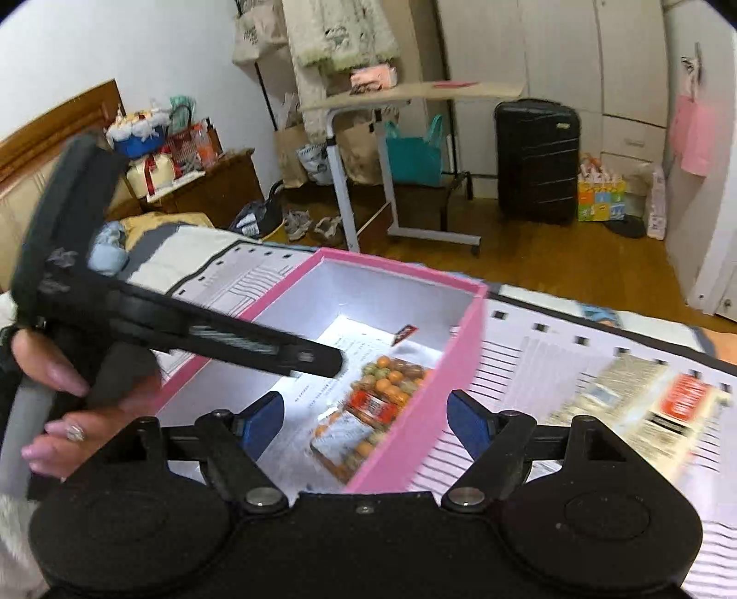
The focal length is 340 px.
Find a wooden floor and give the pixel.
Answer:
(552,257)

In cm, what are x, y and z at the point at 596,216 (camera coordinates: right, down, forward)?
(103.6, -46.3, 123.5)

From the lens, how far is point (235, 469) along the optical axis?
6.5cm

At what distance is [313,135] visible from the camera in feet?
3.974

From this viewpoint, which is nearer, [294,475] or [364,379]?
[294,475]

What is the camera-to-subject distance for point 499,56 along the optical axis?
102.9 cm

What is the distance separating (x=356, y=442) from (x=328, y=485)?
48mm

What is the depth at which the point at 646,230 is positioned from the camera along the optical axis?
1.131 m

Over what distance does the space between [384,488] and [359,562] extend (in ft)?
0.656

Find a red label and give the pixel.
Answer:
(685,398)

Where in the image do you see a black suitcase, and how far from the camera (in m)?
(536, 159), 1.123 m

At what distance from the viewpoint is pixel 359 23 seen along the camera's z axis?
3.404ft

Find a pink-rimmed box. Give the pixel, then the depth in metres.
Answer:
(406,267), 0.335 metres

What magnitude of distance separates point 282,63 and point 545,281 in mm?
1583

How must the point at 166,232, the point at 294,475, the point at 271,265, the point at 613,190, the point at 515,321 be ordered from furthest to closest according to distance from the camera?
1. the point at 613,190
2. the point at 166,232
3. the point at 271,265
4. the point at 515,321
5. the point at 294,475

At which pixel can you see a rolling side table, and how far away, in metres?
(406, 96), 0.687 metres

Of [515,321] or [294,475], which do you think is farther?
[515,321]

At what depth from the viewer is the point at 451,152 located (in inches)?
53.98

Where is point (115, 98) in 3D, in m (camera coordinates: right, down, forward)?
(-0.967, -0.864, 0.861)

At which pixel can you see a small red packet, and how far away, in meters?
[406, 332], 0.367 meters

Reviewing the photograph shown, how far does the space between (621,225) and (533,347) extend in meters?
1.347

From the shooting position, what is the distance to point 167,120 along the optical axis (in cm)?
99.3

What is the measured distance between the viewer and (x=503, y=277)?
3.652 feet
